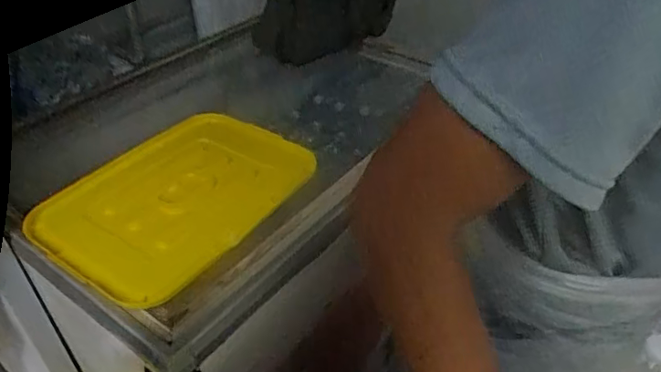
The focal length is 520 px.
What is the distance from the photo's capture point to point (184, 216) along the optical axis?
2.560 feet

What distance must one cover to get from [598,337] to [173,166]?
27.08 inches

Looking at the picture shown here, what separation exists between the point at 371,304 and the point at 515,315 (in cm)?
40.1

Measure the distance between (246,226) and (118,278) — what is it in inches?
7.47

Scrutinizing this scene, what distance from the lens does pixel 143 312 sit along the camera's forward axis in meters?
0.657

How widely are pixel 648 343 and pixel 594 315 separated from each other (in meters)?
0.075

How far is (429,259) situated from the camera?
2.694ft

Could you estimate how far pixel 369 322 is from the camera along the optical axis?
90.4cm

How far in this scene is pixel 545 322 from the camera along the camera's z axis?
0.500 m

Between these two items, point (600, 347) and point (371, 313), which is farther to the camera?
point (371, 313)

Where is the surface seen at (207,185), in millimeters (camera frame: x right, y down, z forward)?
(-200, -1, 841)

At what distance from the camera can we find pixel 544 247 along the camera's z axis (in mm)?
442

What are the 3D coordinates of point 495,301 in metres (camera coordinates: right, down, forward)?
(0.161, 0.113, 0.505)

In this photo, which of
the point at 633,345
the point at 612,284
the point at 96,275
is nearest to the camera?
the point at 612,284

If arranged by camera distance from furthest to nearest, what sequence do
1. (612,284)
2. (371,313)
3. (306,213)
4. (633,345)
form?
1. (371,313)
2. (306,213)
3. (633,345)
4. (612,284)

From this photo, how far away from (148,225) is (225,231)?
0.372 ft

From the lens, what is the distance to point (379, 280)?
2.821ft

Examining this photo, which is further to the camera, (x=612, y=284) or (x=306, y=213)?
(x=306, y=213)

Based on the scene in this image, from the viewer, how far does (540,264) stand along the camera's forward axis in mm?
459

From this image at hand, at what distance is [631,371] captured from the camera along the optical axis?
0.525m

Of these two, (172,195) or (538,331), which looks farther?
(172,195)

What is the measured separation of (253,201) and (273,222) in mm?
65

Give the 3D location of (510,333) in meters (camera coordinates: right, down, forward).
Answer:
(0.182, 0.149, 0.521)
